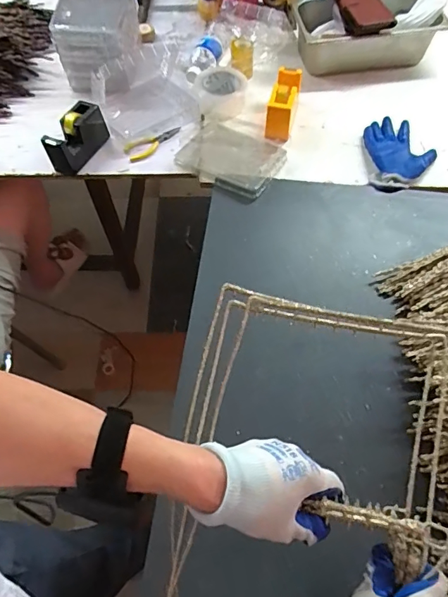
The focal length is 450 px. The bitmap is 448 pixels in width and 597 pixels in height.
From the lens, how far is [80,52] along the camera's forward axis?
0.929m

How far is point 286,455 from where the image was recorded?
0.383 metres

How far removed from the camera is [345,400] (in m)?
0.647

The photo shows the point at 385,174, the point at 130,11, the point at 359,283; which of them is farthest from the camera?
the point at 130,11

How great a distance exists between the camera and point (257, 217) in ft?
2.674

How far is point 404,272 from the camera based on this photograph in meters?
0.734

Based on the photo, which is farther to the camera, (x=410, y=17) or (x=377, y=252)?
(x=410, y=17)

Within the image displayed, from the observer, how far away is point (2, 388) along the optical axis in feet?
1.015

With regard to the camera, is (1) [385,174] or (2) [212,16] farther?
(2) [212,16]

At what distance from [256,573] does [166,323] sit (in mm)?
1046

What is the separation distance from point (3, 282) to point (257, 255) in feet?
1.900

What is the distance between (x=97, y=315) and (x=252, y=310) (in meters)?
1.142

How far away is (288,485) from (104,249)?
4.664ft

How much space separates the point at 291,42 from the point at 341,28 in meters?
0.139

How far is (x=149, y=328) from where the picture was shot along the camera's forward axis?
152.3cm

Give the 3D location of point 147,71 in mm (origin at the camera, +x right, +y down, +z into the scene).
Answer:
(-166, -492, 974)

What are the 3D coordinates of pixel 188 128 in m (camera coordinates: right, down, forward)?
(-0.073, -0.352, 0.935)

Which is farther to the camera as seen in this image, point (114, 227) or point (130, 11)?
point (114, 227)

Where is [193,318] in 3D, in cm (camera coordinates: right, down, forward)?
(-4.9, 3.2, 72.9)

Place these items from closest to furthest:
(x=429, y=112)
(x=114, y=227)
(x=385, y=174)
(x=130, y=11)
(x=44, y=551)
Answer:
(x=44, y=551) < (x=385, y=174) < (x=429, y=112) < (x=130, y=11) < (x=114, y=227)

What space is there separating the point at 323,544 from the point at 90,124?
2.699ft

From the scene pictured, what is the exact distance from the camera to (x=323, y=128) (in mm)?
945

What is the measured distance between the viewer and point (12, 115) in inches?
38.37
